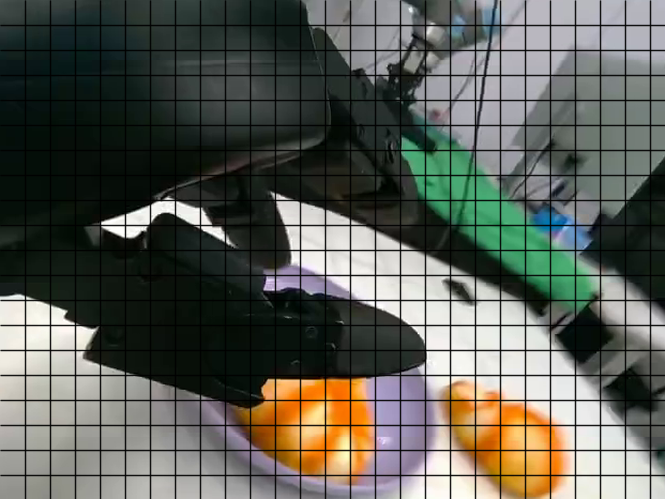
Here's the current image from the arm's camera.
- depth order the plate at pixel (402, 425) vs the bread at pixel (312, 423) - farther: The plate
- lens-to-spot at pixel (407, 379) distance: 33.4 centimetres
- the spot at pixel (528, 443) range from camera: 30.8 centimetres
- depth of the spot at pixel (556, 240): 99.7 centimetres
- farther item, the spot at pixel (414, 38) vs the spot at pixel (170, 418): The spot at pixel (414, 38)
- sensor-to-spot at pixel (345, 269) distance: 47.8 centimetres
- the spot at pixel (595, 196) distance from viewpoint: 100.8 centimetres
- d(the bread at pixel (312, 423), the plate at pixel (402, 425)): 10.4 centimetres
